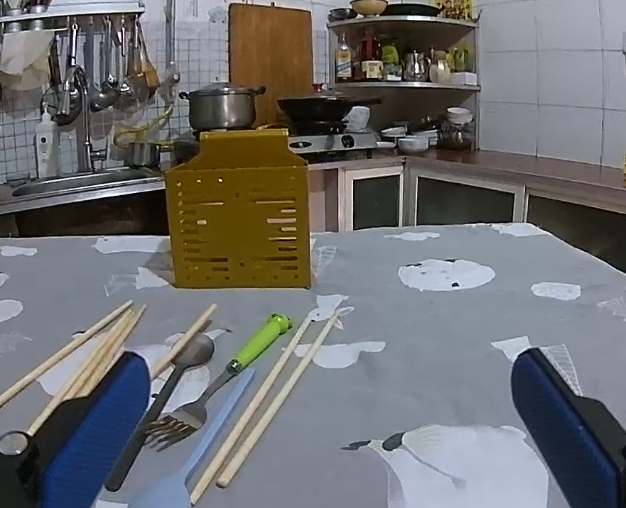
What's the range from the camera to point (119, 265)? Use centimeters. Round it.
~52 cm

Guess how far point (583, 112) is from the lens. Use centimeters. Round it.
~152 cm

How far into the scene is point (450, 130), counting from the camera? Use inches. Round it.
~78 in

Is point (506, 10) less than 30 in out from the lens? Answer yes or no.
No

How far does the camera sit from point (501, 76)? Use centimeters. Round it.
~181 cm

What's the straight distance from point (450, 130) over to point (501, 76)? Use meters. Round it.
~0.37 m

